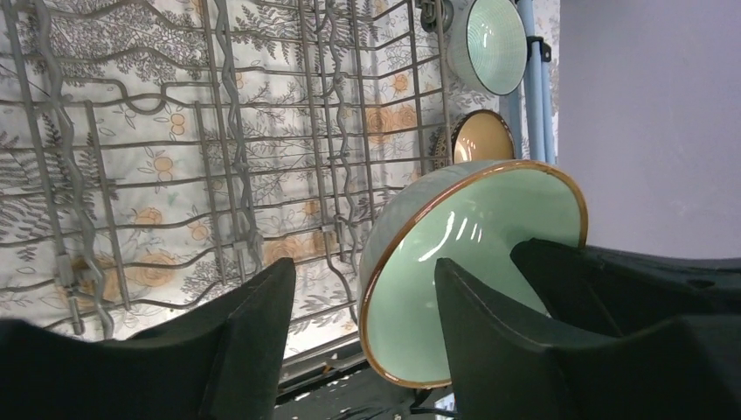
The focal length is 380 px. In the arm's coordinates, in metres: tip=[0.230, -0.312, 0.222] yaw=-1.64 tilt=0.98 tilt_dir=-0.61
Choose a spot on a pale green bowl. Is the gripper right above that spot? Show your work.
Pale green bowl: at (485, 205)
Going straight down, the gripper lands at: (366, 261)
Error right in the picture ≈ 0.074 m
Error up in the picture ≈ 0.020 m
Picture right, in the arm's axes = (cos(yaw), sin(yaw)) = (cos(-1.64), sin(-1.64)) = (-0.069, -0.998)
Picture up, in the arm's axes = (-sin(yaw), cos(yaw)) = (0.998, -0.069)
Move = error right × picture right + error up × picture up = 0.074 × (-0.069, -0.998) + 0.020 × (0.998, -0.069) = (0.015, -0.075) m
New position = tip + move = (0.230, -0.312) + (0.015, -0.075) = (0.245, -0.387) m
Length of the move = √(0.015² + (-0.075)²) = 0.076 m
Lined up (within 0.02 m)? 0.076 ≥ 0.02, so no
